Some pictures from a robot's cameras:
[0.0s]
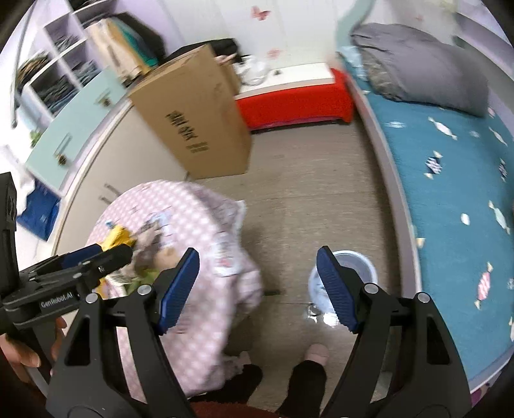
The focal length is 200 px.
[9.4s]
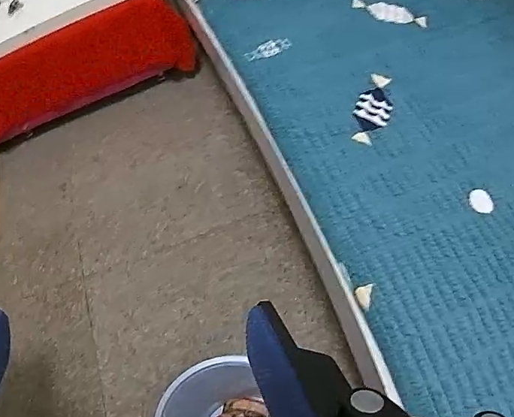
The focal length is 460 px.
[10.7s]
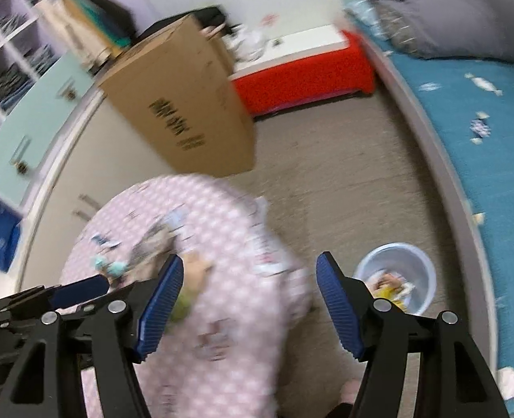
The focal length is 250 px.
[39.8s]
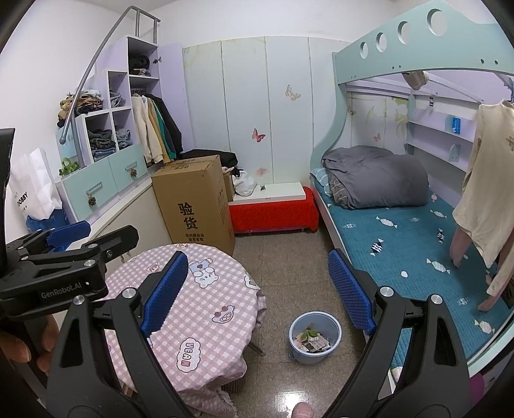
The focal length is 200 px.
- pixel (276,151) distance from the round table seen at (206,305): 1615 millimeters
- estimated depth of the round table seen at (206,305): 474 millimeters
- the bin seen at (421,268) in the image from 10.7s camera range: 638 millimeters
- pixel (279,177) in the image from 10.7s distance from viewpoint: 1289 millimeters
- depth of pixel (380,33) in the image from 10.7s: 902 millimeters
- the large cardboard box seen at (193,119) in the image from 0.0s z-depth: 994 millimeters
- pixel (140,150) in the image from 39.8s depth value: 1249 millimeters
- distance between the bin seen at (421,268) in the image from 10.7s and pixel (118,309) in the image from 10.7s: 807 millimeters
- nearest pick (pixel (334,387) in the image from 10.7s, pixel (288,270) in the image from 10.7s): pixel (288,270) in the image from 10.7s
